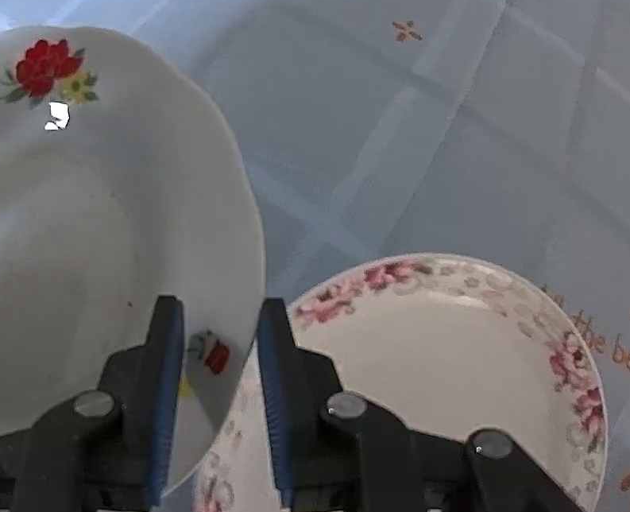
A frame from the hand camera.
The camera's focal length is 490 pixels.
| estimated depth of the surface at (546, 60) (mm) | 286 |
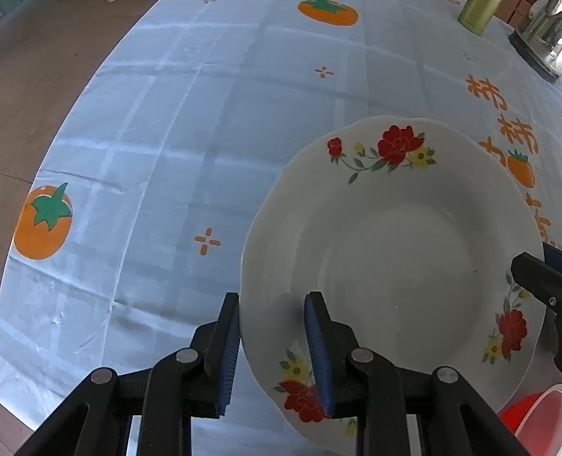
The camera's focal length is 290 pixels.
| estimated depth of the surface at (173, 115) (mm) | 254 |
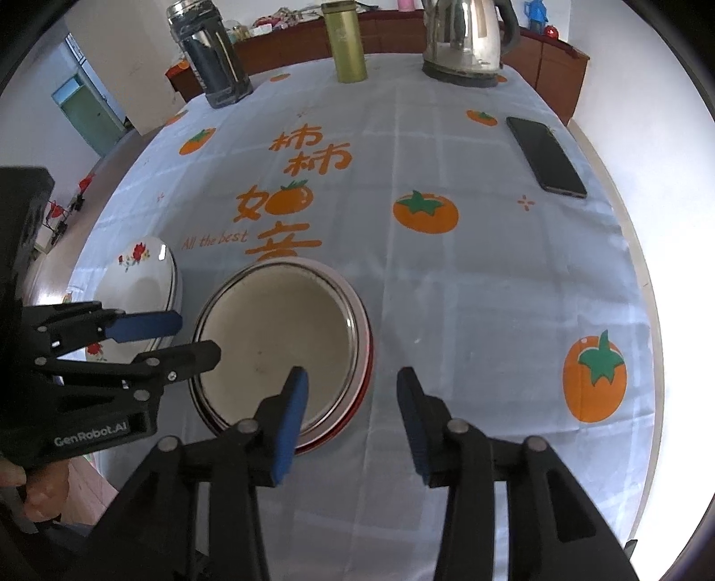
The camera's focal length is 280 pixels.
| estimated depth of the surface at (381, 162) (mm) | 287 |
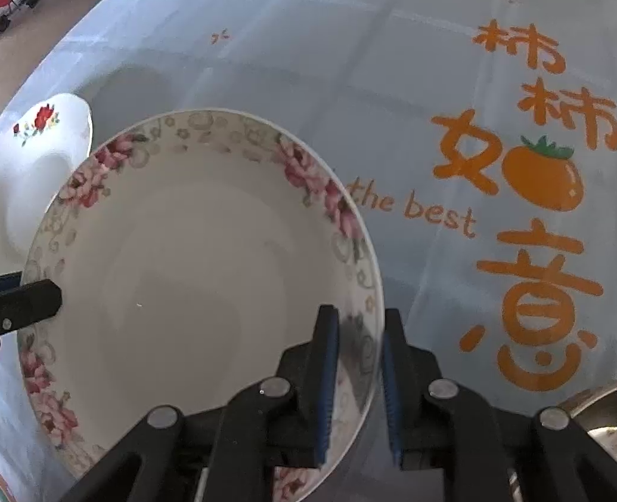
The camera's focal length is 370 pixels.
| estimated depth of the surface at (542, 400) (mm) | 144 |
